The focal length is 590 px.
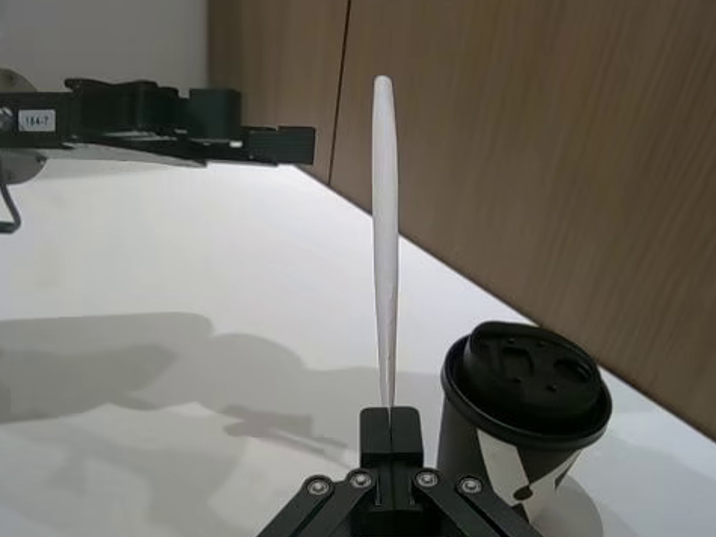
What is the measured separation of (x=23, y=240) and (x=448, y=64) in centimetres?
42.6

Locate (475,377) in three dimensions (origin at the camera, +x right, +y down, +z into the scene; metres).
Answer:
(0.060, 0.056, 0.303)

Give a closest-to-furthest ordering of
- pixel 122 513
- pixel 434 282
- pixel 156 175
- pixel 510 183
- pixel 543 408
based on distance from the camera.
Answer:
pixel 543 408 → pixel 122 513 → pixel 510 183 → pixel 434 282 → pixel 156 175

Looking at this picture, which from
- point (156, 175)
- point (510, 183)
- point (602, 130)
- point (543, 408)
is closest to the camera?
point (543, 408)

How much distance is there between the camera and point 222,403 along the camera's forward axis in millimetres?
402

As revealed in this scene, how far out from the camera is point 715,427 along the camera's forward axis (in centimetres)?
43.2

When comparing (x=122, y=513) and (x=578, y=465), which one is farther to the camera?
(x=578, y=465)

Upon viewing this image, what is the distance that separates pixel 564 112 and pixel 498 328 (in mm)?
229

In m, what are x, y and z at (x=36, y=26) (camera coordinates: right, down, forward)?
(-0.417, -0.314, 0.770)

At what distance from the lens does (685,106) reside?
401 mm

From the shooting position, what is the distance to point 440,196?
61.0cm

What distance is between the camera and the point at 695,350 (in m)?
0.433

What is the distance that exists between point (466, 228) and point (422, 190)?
0.069 meters

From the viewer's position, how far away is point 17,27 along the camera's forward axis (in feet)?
2.492

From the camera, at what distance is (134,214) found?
0.608 m

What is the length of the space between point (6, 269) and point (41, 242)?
1.93 inches

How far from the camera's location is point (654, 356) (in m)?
0.459

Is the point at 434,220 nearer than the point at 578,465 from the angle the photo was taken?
No

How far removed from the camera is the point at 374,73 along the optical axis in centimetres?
64.4

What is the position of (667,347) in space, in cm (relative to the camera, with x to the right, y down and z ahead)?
(23.6, 6.1, 45.0)

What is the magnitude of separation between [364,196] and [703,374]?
403 mm

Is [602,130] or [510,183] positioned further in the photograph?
[510,183]

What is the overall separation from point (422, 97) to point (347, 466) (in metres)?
0.379
